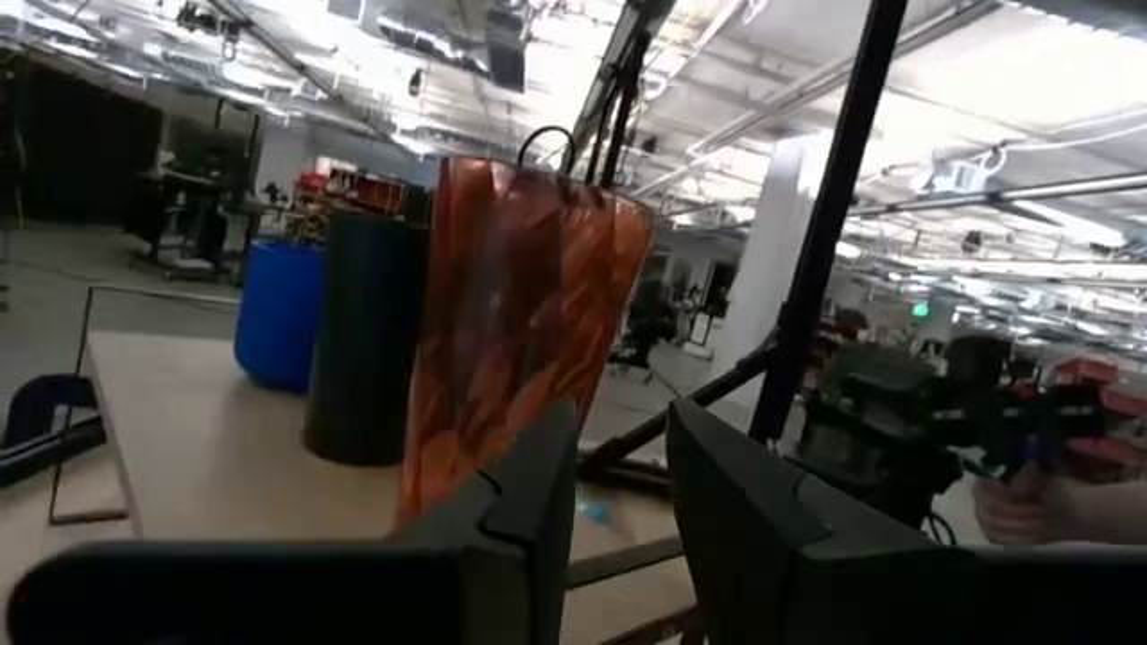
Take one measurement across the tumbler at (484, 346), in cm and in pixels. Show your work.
Actual span ≈ 7.1 cm
Edge pixels: (419, 338), (604, 363)
Span in pixels = √((604 − 419)² + (363 − 338)²) = 187 px
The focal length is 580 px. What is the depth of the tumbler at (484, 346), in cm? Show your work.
Distance = focal length × actual span ÷ span in pixels = 580 × 7.1 ÷ 187 = 22.0 cm
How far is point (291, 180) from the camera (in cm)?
559.1
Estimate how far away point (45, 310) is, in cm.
359.2
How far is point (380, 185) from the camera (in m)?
5.70
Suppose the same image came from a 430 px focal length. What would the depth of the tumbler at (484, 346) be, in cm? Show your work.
Distance = focal length × actual span ÷ span in pixels = 430 × 7.1 ÷ 187 = 16.3 cm
